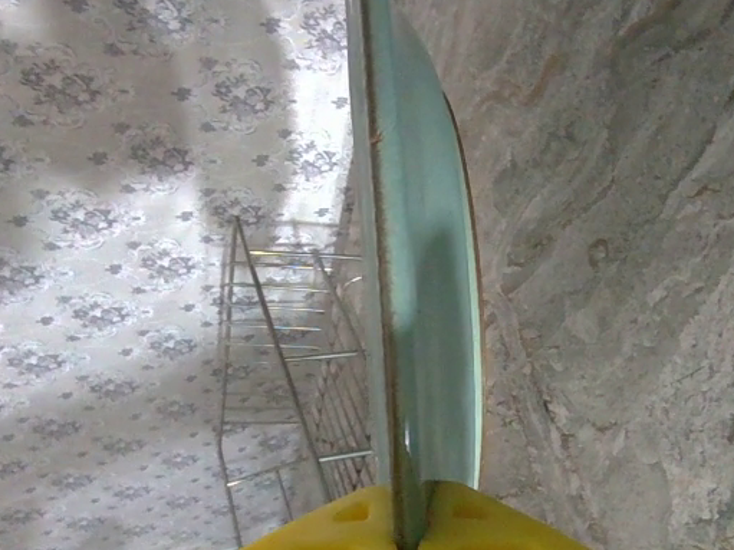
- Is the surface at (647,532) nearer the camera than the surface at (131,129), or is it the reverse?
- The surface at (647,532) is closer to the camera.
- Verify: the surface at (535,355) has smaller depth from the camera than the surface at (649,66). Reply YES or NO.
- NO.
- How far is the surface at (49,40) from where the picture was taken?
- Roughly 0.403 m from the viewpoint.
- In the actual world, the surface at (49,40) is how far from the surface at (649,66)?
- Close to 0.385 m.
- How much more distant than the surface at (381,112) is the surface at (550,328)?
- by 0.211 m
